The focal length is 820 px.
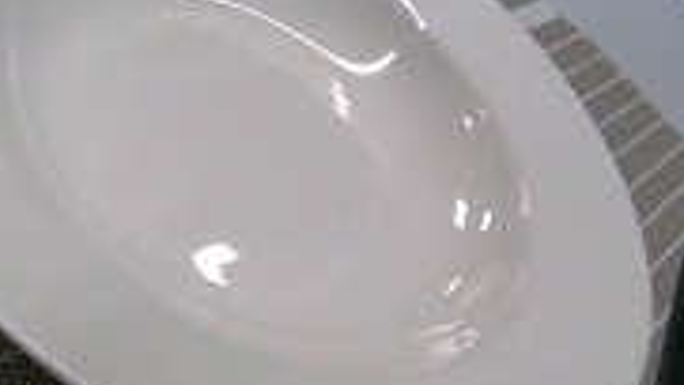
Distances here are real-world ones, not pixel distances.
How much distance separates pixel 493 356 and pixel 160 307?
8.2 cm

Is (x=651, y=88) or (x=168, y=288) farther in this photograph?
(x=651, y=88)

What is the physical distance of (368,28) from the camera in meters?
0.271

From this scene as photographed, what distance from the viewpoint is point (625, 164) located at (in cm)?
35.0

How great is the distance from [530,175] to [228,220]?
0.302 feet

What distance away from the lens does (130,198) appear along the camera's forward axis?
0.189 metres

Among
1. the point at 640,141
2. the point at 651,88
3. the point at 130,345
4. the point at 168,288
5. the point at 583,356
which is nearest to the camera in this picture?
the point at 130,345

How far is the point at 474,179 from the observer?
0.820 feet

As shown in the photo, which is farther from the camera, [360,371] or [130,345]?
[360,371]

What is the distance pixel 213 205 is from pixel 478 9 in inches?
4.81

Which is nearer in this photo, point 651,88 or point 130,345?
point 130,345

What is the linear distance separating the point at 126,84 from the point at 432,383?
0.107m

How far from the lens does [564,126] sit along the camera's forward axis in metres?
0.265

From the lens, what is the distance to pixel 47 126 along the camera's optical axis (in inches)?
7.26

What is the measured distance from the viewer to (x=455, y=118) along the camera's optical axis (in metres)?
0.261

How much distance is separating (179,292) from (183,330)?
0.098 ft

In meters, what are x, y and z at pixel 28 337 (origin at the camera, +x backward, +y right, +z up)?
(-0.121, -0.049, -0.023)

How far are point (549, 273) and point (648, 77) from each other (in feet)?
0.722

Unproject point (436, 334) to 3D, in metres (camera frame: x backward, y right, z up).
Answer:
(-0.202, 0.021, -0.034)

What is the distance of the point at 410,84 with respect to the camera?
0.267 meters

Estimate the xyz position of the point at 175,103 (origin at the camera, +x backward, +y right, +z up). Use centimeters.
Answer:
(-21.9, -4.5, 2.4)

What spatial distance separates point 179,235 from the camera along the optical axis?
7.56 inches

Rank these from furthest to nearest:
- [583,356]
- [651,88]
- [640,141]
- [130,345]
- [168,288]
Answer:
[651,88] > [640,141] > [583,356] > [168,288] > [130,345]
